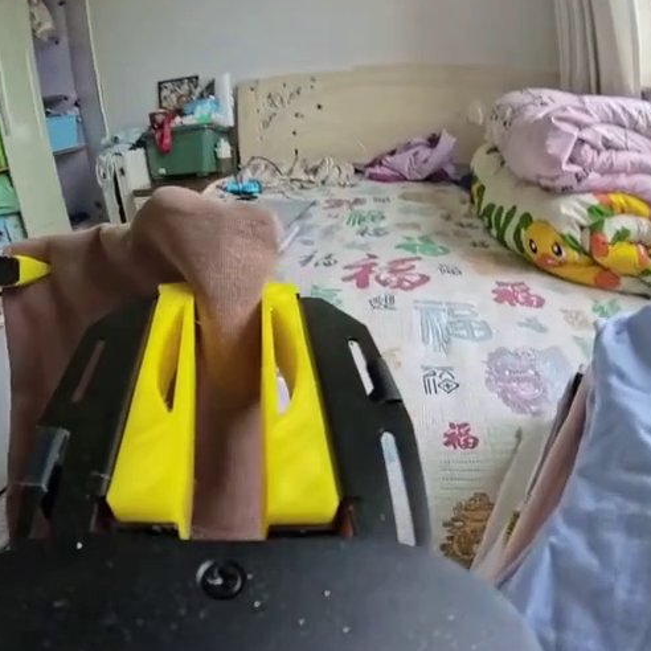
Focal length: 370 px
depth of the spot at pixel column 496, row 226 ... 1.61 m
the spot at pixel column 376, row 80 camera distance ... 2.68 m
distance camera to the spot at pixel column 74, row 150 ... 3.31 m
the spot at pixel column 322, row 196 camera distance ... 2.36 m
lens-to-spot at pixel column 295, row 140 distance ... 2.99 m
Euclidean distance the spot at pixel column 74, row 150 to the spot at pixel column 420, row 146 ... 3.74 m
the spot at pixel column 420, row 146 camera depth ... 2.64 m
